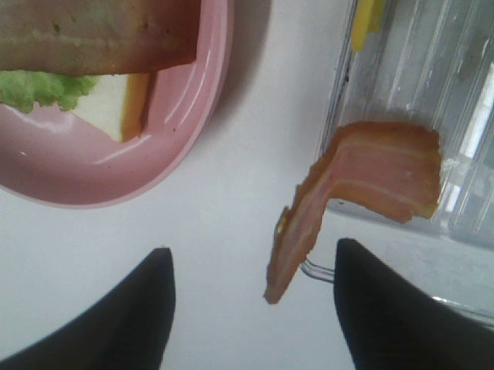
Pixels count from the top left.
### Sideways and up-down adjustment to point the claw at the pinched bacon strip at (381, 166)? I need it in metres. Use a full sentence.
The end effector points straight at the pinched bacon strip at (381, 166) after shifting 0.065 m right and 0.008 m up.

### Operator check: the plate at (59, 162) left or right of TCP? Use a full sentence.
To line up with the plate at (59, 162), the gripper must shift left.

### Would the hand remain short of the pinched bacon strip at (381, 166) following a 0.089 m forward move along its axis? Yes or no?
No.

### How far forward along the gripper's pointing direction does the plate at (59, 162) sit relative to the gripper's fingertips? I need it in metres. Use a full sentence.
The plate at (59, 162) lies ahead of the gripper tips, along the gripper axis, by 0.122 m.

